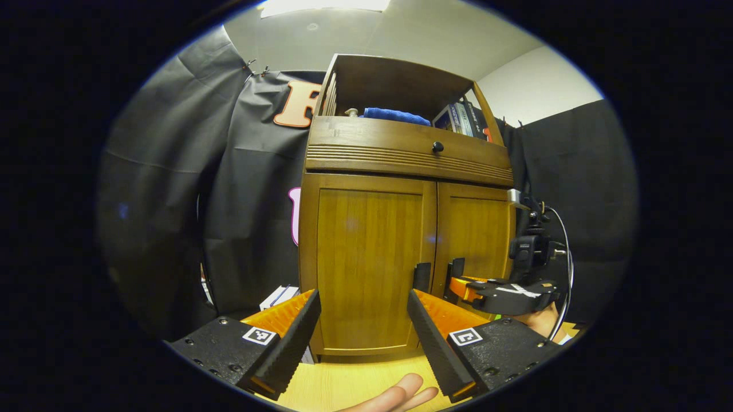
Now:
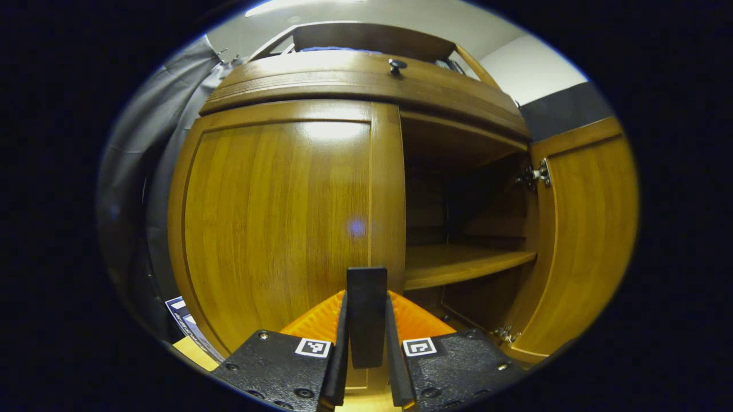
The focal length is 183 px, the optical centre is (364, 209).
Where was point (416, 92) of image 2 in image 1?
[445, 170]
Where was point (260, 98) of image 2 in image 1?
[357, 169]
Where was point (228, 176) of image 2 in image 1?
[350, 222]
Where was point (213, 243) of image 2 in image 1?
[341, 257]
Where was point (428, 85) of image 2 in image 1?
[452, 161]
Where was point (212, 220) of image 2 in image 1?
[341, 245]
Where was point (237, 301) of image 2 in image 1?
[352, 286]
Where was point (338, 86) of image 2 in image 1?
[405, 167]
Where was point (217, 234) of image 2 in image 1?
[345, 252]
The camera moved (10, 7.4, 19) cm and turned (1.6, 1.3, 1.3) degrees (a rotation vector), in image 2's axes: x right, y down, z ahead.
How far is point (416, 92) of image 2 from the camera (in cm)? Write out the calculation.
Match in image 1: (445, 170)
Lens distortion: too large to triangulate
Depth: about 17.4 cm
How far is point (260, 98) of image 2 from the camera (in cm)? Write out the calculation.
Match in image 1: (357, 169)
Lens distortion: too large to triangulate
Depth: about 15.0 cm
